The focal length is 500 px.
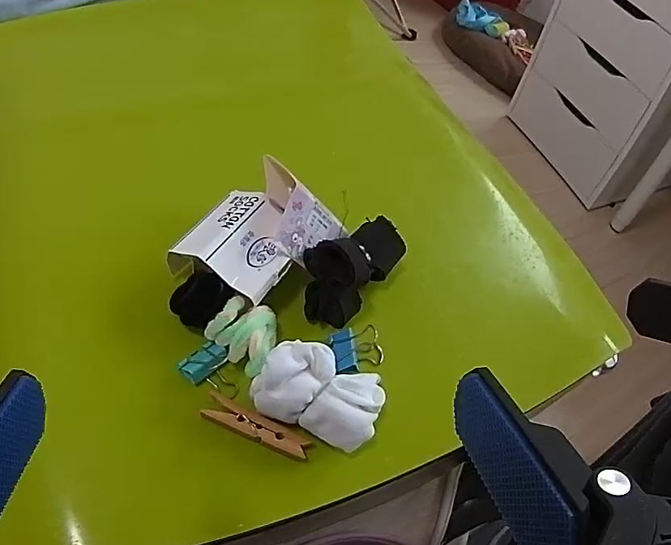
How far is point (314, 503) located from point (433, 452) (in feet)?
0.248

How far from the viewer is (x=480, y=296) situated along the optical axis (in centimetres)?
35.0

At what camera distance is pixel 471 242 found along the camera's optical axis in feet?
1.251

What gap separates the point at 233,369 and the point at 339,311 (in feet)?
0.229

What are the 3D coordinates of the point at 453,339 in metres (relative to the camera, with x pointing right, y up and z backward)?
(0.079, -0.045, -0.323)

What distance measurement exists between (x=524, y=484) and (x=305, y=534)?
0.567m

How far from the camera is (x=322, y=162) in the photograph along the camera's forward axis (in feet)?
1.306

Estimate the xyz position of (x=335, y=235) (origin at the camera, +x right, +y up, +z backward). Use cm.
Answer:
(0.0, 2.4, -32.4)

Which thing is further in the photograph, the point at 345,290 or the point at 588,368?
the point at 588,368

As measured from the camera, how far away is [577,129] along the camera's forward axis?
3.472ft

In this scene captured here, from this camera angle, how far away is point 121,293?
0.288 metres

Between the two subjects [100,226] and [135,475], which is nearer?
[135,475]

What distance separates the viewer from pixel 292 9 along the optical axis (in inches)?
21.91

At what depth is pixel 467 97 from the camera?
1.262 metres

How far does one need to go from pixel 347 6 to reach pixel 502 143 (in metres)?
0.697

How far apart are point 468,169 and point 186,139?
0.249m

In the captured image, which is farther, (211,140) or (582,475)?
(211,140)

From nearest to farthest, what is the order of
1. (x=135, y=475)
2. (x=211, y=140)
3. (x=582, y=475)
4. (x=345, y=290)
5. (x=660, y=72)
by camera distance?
(x=582, y=475) < (x=135, y=475) < (x=345, y=290) < (x=211, y=140) < (x=660, y=72)

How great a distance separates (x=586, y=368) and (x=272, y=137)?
0.310 metres

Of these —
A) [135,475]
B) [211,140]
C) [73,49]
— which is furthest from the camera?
[73,49]

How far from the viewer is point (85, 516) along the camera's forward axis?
207 millimetres

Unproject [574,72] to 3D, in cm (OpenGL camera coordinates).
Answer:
(57.7, 44.7, -100.7)

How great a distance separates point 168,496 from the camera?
22.6 cm
